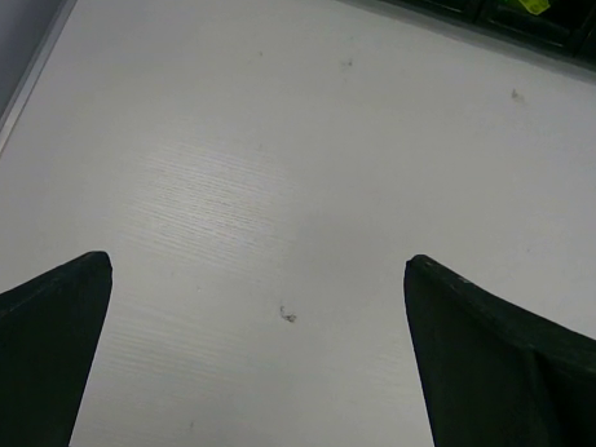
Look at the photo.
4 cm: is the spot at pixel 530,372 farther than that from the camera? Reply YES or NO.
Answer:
YES
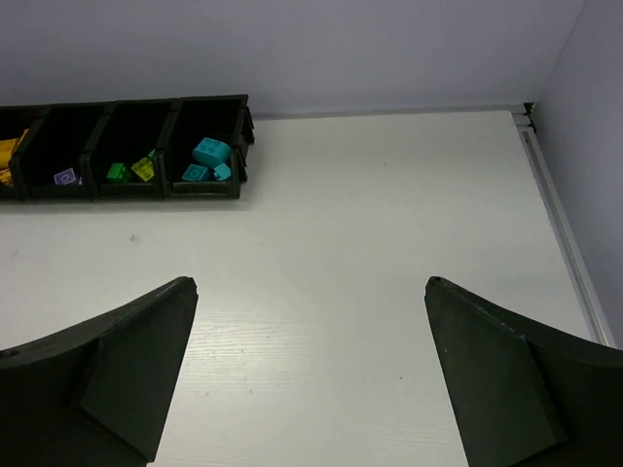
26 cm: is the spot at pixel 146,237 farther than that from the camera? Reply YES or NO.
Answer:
YES
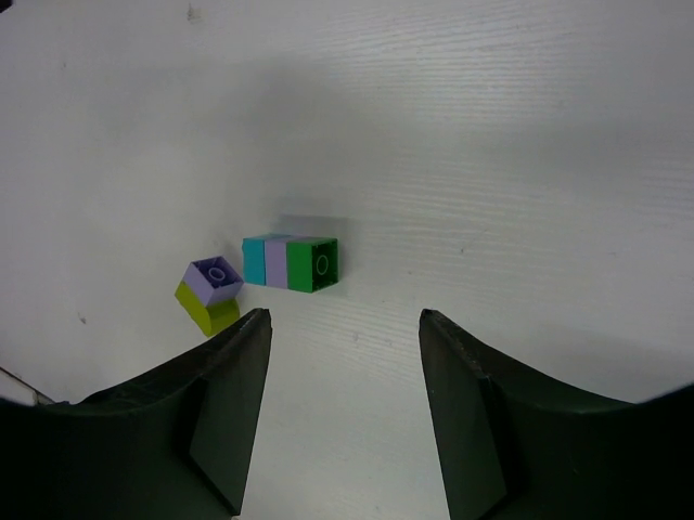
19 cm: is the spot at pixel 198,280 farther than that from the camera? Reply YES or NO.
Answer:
YES
